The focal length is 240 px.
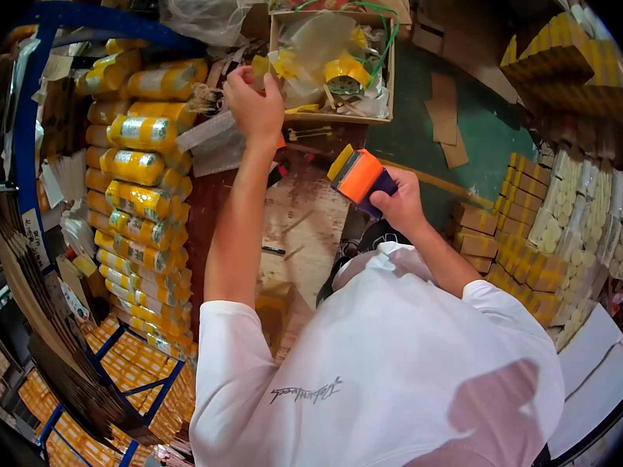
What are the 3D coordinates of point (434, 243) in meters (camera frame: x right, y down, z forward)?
(0.190, 0.014, 0.336)

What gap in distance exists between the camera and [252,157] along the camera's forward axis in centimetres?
33.2

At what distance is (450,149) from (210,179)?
1.34 meters

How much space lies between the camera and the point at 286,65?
383mm

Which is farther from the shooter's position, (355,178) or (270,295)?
(270,295)

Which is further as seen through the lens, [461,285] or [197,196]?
[197,196]

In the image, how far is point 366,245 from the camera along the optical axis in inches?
26.74

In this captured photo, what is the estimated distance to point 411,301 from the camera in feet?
1.03

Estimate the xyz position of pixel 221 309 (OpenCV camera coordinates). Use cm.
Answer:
(-12.0, 10.2, 29.2)

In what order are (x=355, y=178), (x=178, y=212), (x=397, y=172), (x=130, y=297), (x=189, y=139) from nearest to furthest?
(x=355, y=178) < (x=397, y=172) < (x=189, y=139) < (x=178, y=212) < (x=130, y=297)

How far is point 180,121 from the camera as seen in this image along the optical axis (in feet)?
1.76

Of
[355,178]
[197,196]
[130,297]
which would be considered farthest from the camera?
[130,297]

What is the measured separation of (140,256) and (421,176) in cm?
143.7

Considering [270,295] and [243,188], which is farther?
[270,295]

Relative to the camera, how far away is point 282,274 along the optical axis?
0.88 meters

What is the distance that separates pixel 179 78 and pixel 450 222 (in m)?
1.56

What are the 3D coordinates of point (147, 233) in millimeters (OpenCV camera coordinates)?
(-486, -2, 590)

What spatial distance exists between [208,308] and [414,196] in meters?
0.33

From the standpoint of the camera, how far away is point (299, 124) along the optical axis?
664 millimetres

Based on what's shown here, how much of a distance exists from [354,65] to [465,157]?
1.26 meters

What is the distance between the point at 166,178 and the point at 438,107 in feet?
4.76

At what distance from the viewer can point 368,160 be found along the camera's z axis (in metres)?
0.26

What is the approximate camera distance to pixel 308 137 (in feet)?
2.22
